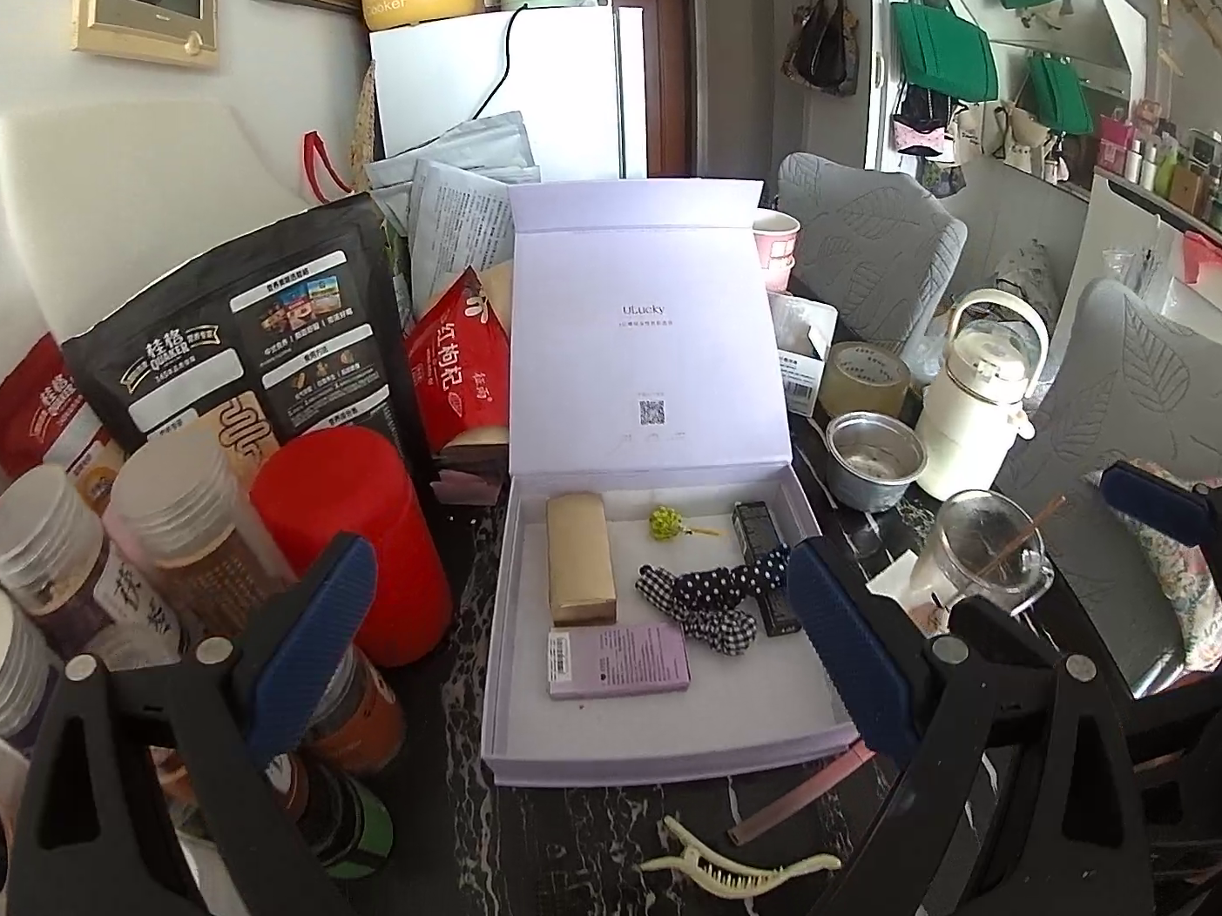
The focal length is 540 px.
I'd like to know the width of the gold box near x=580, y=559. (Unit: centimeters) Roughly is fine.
That'd be about 4 centimetres.

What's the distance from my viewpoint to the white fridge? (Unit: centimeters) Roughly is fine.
Looks like 89 centimetres.

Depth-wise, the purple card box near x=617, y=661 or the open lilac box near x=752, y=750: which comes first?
The open lilac box is closest.

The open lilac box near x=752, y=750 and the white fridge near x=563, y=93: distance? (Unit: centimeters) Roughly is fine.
I get 100 centimetres.

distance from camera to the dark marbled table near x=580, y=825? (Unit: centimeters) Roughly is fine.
About 23 centimetres.

